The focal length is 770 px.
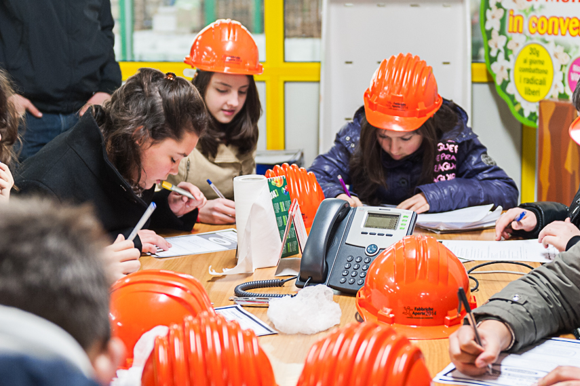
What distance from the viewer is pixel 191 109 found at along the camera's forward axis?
2442mm

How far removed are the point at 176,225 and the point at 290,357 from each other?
1258 millimetres

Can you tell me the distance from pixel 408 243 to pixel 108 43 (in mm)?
2811

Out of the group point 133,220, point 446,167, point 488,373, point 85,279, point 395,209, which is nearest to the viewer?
point 85,279

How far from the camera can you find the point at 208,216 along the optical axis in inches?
111

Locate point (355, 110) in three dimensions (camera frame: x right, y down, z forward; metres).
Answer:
(0.41, -0.52, 4.82)

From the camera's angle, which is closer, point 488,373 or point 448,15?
point 488,373

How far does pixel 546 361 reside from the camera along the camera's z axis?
4.97ft

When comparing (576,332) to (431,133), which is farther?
(431,133)

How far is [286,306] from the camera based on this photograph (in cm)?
173

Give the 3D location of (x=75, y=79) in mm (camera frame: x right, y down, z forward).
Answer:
(-1046, -560, 3901)

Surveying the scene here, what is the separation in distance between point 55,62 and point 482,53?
103 inches

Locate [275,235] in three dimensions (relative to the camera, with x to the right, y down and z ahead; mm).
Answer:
(-38, 117, 2172)

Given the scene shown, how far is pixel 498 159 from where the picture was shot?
4.94 metres

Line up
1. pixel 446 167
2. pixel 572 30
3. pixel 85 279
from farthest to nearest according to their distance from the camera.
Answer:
pixel 572 30 > pixel 446 167 > pixel 85 279

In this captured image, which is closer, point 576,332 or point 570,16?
point 576,332

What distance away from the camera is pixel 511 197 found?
2959 mm

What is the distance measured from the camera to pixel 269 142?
5.13m

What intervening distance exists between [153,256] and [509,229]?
1156 mm

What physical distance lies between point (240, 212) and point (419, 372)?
1.10 metres

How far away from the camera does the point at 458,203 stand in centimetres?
286

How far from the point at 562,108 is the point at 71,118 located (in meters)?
2.53

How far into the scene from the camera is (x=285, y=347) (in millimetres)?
1631
